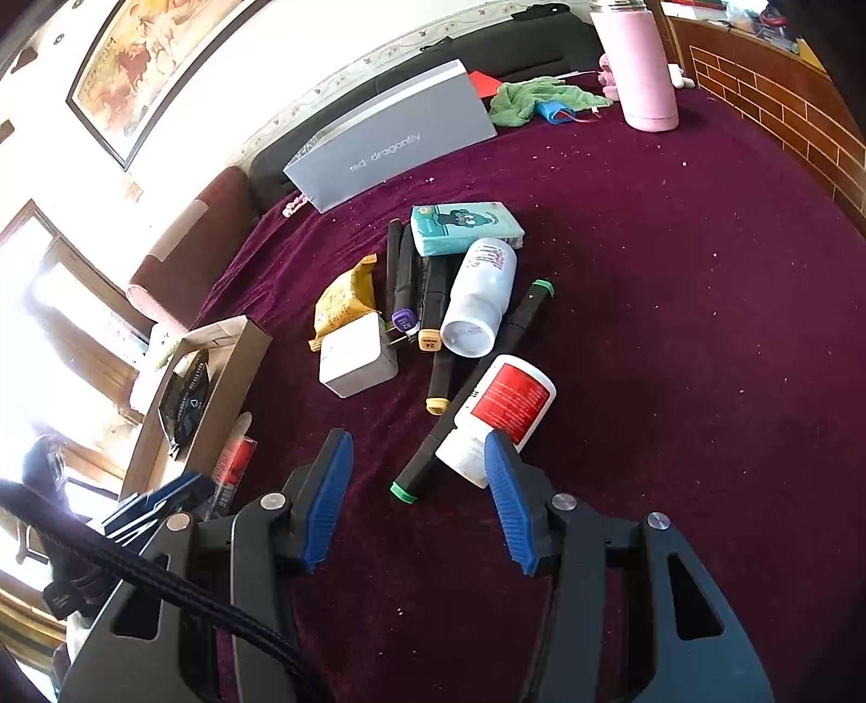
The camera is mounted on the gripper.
A cursor meant for the yellow packet seen at (347,298) was placed on the white jar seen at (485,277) by mistake. Which direction, as seen in this photo, corrects it: left or right? Answer: left
After releasing the yellow packet seen at (347,298), which way in the camera image should the wrist move to get to the white jar, left or right? Answer: right
